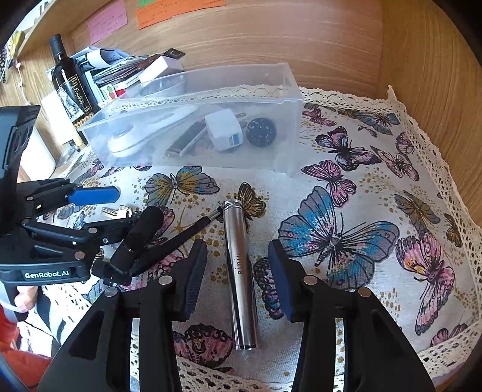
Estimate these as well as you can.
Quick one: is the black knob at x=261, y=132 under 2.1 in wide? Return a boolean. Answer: True
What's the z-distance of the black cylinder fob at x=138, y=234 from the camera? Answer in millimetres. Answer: 120 mm.
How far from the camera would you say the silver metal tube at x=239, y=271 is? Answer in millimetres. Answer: 107 mm.
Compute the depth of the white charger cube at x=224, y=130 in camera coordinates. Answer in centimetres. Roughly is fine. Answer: 14 cm.
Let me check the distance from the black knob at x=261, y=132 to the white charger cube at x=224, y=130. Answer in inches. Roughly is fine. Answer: 1 in.
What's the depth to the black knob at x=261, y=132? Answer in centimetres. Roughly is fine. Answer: 14 cm.
